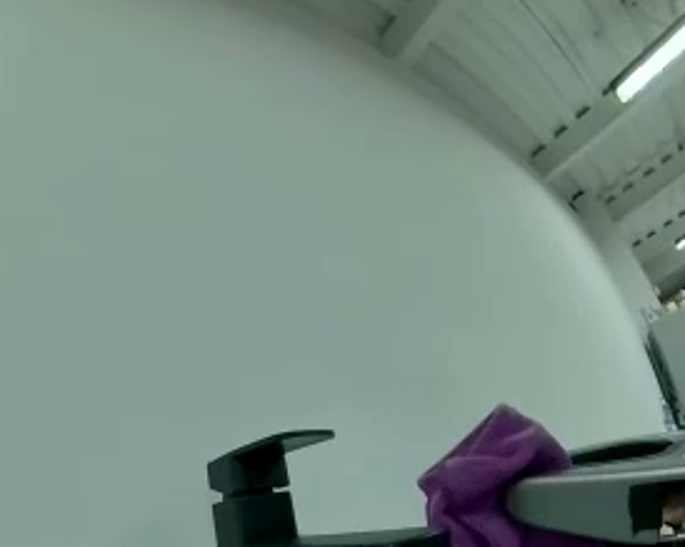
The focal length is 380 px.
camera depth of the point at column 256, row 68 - 803 mm
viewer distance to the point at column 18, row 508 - 144 mm
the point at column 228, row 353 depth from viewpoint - 326 mm
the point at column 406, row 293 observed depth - 573 mm
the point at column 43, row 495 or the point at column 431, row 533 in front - the point at column 431, row 533
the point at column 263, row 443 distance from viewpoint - 186 mm
